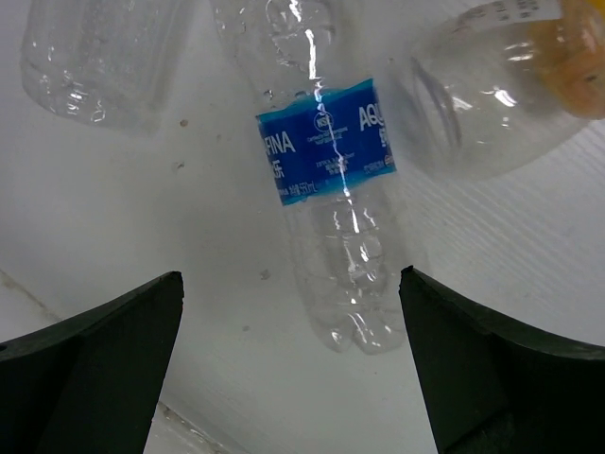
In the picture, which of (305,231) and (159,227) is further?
(159,227)

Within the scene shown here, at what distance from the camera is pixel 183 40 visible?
0.22m

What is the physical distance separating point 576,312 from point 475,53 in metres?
0.15

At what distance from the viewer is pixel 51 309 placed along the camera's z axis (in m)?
0.31

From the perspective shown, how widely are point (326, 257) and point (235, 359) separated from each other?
11.0cm

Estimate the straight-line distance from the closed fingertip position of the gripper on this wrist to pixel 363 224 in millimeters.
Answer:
85

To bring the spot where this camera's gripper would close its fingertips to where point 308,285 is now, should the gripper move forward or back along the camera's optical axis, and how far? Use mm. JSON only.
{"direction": "forward", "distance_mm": 93}

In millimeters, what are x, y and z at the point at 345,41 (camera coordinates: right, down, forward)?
(22, -99, 194)

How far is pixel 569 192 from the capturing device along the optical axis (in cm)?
18.8

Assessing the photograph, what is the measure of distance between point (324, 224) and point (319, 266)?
0.03 m

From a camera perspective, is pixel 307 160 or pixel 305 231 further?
pixel 305 231

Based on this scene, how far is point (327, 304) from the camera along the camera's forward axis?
24.2 centimetres

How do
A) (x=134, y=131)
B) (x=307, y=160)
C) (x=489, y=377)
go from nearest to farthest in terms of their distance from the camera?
(x=489, y=377) < (x=307, y=160) < (x=134, y=131)

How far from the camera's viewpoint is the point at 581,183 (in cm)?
18.5

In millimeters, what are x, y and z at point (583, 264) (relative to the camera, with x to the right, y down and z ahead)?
(148, 18, 196)

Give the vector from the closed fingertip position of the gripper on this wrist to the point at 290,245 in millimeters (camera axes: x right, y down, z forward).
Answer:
(-3, -9, 88)

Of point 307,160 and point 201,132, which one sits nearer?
point 307,160

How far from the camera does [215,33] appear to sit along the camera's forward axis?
0.21 m

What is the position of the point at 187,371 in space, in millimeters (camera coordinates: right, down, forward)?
(-91, 111, 291)

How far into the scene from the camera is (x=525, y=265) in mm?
204

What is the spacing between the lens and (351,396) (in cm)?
25.9

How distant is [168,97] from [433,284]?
19.3 cm

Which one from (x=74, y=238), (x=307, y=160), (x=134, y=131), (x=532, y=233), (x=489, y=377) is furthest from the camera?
(x=74, y=238)

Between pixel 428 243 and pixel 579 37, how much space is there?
0.380 feet

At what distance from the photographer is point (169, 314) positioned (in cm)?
13.4

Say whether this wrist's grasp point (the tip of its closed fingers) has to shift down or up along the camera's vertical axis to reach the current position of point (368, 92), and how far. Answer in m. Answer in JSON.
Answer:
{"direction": "up", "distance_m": 0.076}

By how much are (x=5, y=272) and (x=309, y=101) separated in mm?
314
